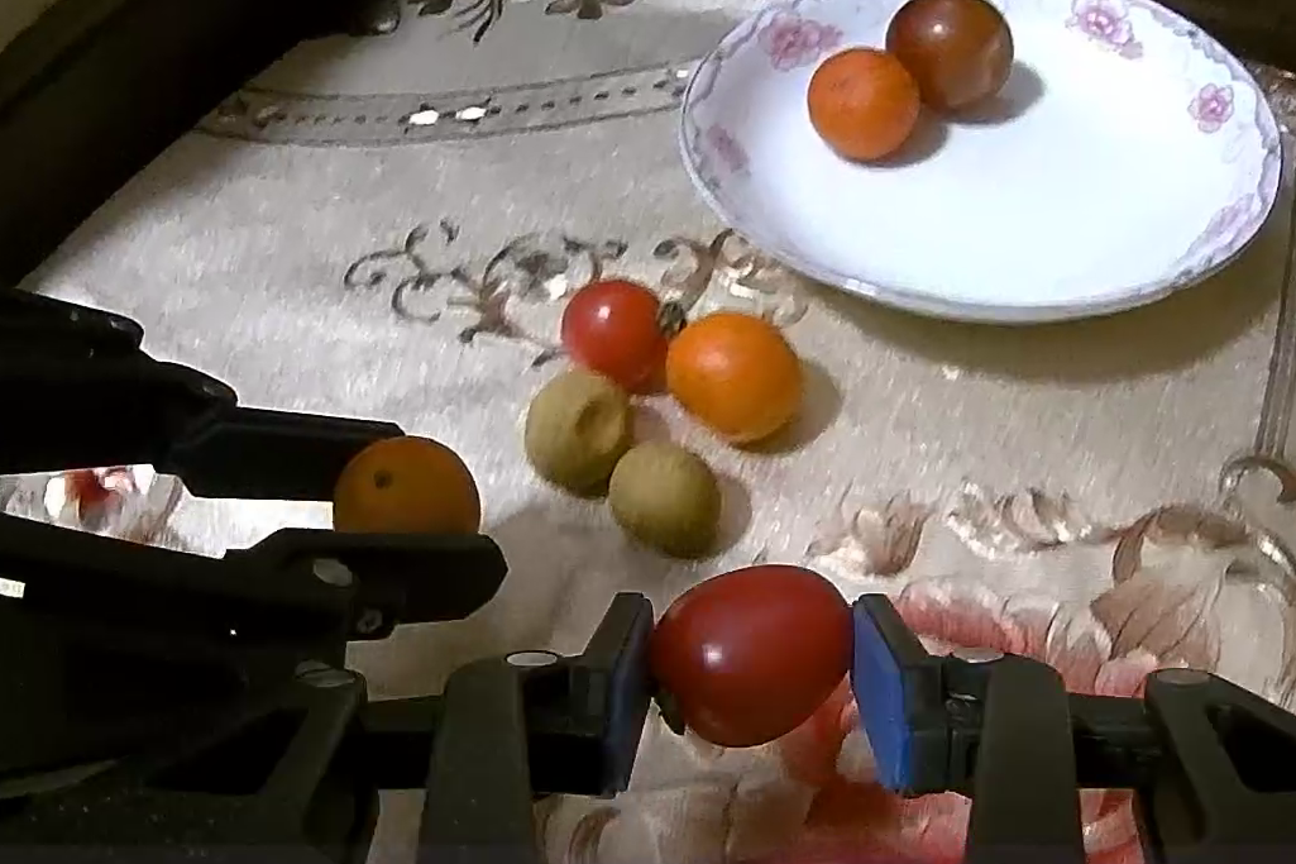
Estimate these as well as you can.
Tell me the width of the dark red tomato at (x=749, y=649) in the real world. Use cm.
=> I'd put it at 2.9 centimeters.
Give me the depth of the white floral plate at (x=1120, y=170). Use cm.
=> About 27.5 centimeters from the camera.
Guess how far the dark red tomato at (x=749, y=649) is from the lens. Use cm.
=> 12.7 centimeters from the camera.
